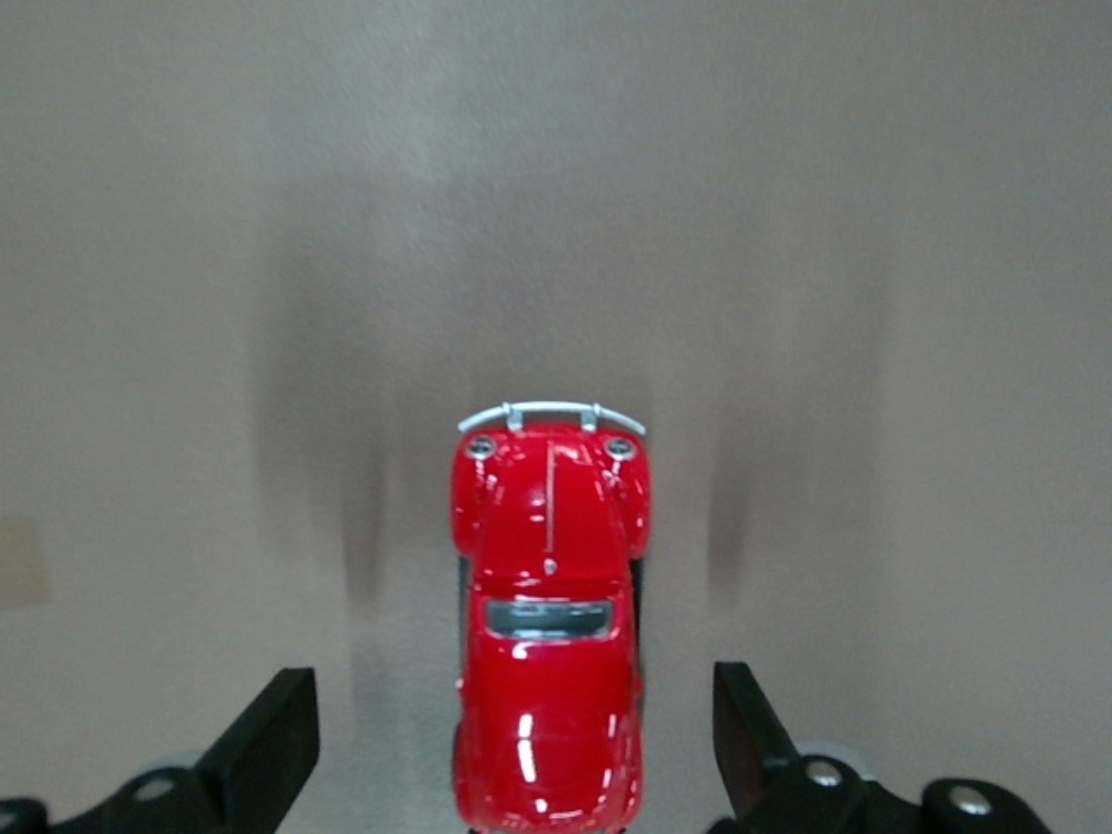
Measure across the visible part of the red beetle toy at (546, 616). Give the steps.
Real size ≈ 3.7 cm
Opposite edges: (461, 616), (638, 616)
Size in pixels = 638 − 461 = 177 px
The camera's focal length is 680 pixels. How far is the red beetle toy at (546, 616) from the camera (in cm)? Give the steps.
Depth = focal length × real size / size in pixels = 680 × 3.7 / 177 = 14.2 cm
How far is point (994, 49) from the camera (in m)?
0.16
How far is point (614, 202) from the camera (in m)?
0.16
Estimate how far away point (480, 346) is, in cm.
16.2
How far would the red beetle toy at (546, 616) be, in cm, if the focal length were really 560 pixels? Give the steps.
Depth = focal length × real size / size in pixels = 560 × 3.7 / 177 = 11.7 cm
